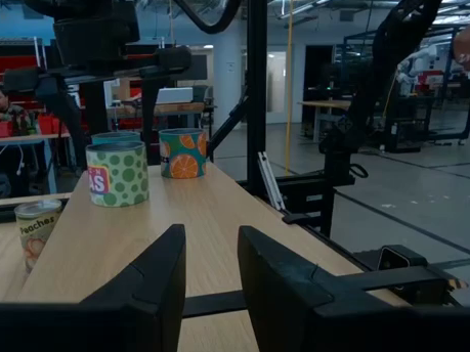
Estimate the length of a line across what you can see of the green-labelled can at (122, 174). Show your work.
Actual size: about 6.3 cm
Edge pixels: (88, 177), (147, 172)
Apparent size = sqrt((147 - 88)^2 + (177 - 172)^2) = 59 px
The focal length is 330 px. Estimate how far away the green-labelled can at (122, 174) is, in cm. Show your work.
Distance = focal length * actual size / apparent size = 330 * 6.3 / 59 = 35.2 cm
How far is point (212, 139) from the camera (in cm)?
77.6
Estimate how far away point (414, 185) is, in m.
3.75
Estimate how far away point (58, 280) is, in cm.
21.1
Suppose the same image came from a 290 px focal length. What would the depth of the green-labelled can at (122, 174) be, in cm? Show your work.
Distance = focal length * actual size / apparent size = 290 * 6.3 / 59 = 31.0 cm
